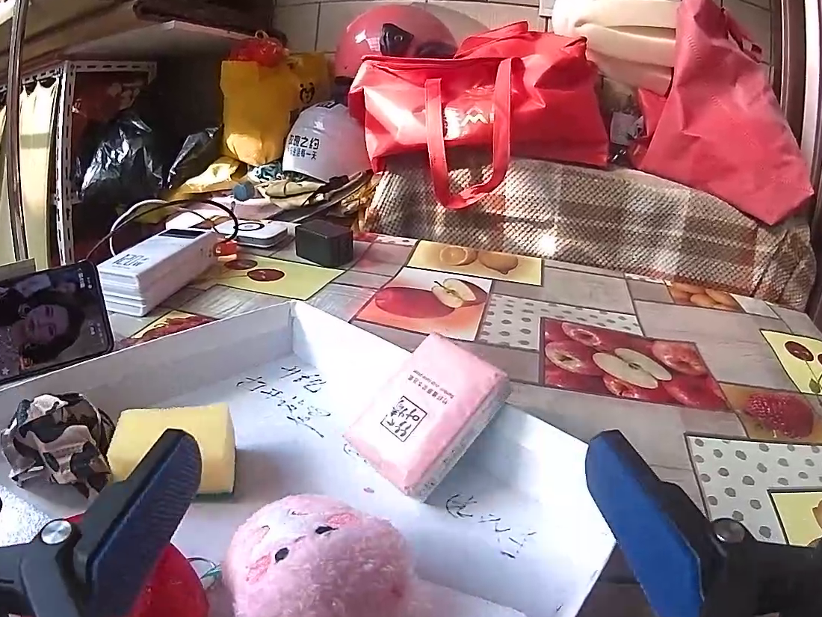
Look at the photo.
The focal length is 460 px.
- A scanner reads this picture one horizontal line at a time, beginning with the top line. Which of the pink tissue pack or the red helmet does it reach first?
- The red helmet.
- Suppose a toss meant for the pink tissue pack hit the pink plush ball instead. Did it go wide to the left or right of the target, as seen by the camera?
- Left.
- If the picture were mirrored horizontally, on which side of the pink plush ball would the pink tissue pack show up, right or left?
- Left.
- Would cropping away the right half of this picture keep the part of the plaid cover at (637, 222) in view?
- No.
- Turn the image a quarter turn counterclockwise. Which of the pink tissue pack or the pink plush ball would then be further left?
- The pink tissue pack.
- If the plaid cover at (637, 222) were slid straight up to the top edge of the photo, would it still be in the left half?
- No.
